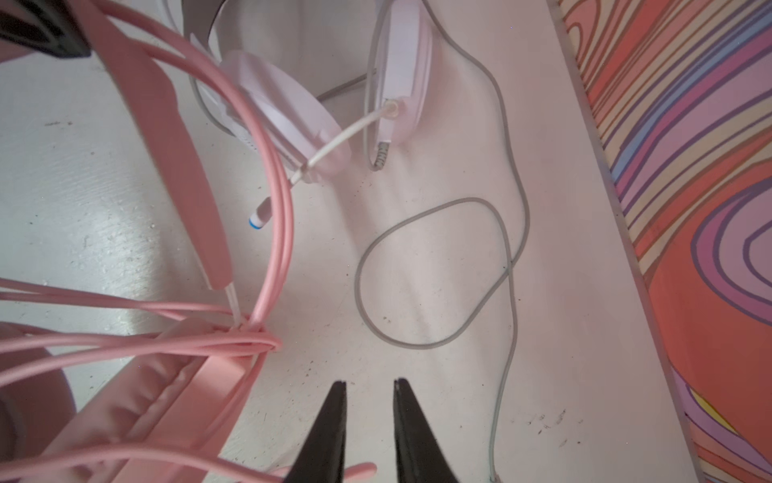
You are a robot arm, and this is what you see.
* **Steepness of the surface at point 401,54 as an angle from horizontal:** 13 deg
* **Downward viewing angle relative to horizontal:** 75 deg
